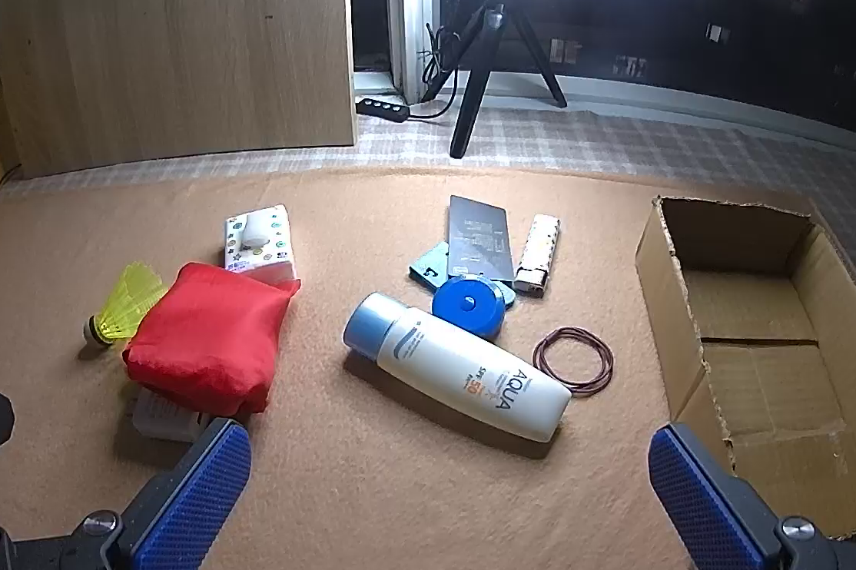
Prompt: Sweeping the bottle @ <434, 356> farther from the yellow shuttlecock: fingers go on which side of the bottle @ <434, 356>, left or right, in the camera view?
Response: left

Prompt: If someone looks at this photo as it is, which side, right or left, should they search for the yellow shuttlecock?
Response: left

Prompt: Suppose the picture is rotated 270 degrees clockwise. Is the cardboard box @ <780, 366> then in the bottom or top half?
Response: top

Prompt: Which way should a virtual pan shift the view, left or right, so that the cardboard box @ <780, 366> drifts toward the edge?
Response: left

